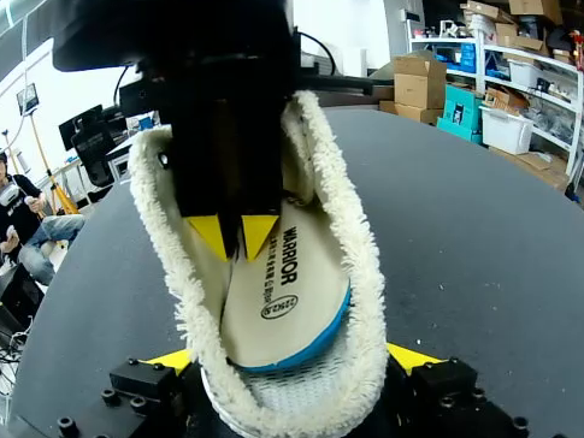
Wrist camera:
> Quick sanity check: the spot at pixel 365,344 more than 0.15 m out from the camera?
No.
> Tell me how far into the scene the spot at pixel 82,274 sits, measured from the camera. Answer in metres.
Approx. 0.179 m.
> Depth reading at the spot at pixel 289,143 (metres)?
Approx. 0.119 m.
> At what distance from the camera does the spot at pixel 298,395 appear (metres)?
Approx. 0.066 m.
> Estimate depth: the spot at pixel 360,380. Answer in metres.
Approx. 0.057 m.
> Distance from the spot at pixel 298,395 to the spot at pixel 82,274 (metres)?
Approx. 0.234 m.
